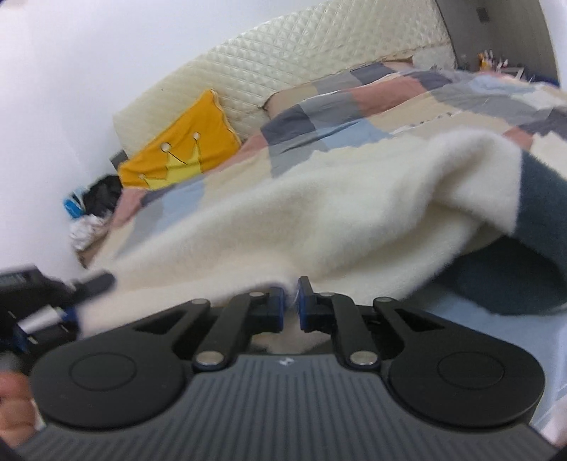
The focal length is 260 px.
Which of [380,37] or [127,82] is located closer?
[380,37]

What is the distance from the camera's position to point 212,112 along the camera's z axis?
3.312 feet

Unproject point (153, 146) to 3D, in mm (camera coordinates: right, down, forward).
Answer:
(-621, -332, 1057)

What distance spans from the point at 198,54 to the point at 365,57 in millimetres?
783

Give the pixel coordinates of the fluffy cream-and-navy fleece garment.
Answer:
[319, 226]

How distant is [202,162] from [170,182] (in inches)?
6.44

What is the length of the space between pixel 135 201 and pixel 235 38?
82.8cm

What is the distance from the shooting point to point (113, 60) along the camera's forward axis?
100.2cm

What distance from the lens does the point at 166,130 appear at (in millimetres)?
1042

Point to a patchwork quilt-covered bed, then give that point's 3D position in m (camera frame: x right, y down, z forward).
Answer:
(354, 116), at (0.207, -0.321, 0.760)

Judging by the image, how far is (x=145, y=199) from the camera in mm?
930

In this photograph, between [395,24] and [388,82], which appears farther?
[395,24]

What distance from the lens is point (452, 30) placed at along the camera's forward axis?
863mm

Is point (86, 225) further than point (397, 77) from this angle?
Yes

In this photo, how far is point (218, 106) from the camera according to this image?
102.6cm

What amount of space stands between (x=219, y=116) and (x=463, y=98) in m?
0.93

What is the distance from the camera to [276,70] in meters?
1.01

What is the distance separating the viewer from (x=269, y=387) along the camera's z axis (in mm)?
47

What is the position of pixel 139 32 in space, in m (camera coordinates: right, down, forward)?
(-0.785, -0.983, 0.942)
